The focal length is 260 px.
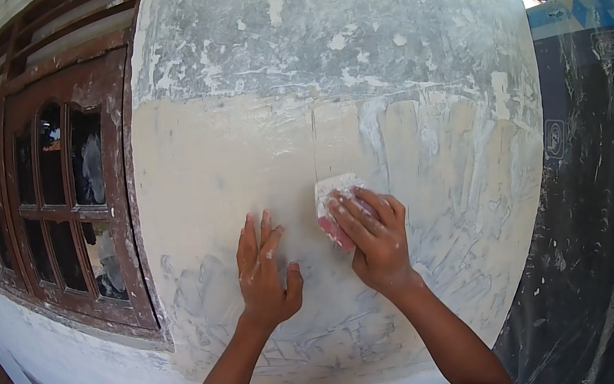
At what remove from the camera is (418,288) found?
31.1cm

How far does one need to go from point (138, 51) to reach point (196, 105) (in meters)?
0.158

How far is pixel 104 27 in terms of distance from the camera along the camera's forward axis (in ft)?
1.214

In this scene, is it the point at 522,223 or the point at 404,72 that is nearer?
the point at 404,72

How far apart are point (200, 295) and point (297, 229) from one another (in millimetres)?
220

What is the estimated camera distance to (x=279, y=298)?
33.3 cm

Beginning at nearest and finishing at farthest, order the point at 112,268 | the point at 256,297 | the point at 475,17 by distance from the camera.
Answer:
the point at 256,297, the point at 475,17, the point at 112,268

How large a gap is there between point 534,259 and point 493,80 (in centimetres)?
46.8

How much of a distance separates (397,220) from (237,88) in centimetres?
29.7

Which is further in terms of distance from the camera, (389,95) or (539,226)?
(539,226)

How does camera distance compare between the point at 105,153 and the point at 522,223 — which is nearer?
the point at 105,153

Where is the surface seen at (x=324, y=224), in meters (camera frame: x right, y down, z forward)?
(0.022, 0.039, 0.314)

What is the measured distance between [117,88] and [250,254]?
1.290 ft

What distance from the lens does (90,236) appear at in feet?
1.367

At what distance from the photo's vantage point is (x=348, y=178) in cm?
35.9

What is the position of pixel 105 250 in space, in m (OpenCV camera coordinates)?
(-0.439, 0.130, 0.428)

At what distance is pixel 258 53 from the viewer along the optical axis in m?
0.351

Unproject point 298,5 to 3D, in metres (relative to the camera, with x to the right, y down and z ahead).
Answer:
(-0.011, -0.301, 0.340)

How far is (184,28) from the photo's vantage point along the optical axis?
32.5 centimetres

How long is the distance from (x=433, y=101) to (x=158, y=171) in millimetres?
479

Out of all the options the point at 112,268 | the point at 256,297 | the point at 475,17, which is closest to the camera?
the point at 256,297

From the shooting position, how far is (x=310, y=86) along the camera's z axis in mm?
372

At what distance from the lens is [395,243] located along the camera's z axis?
0.955 ft
